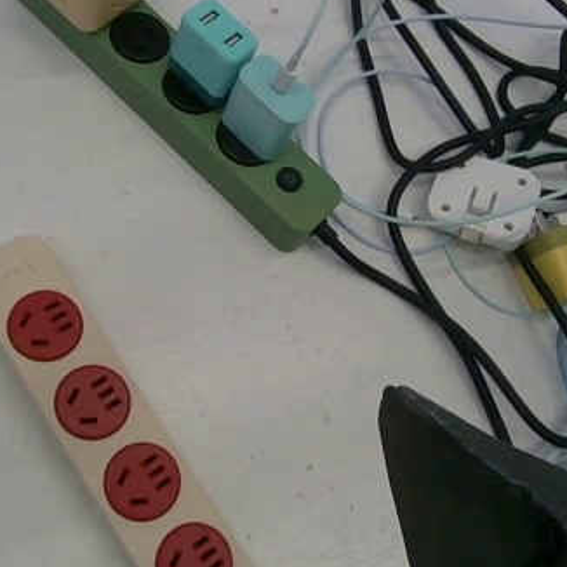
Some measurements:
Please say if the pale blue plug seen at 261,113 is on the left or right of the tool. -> Right.
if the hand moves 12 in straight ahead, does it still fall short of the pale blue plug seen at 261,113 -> No.
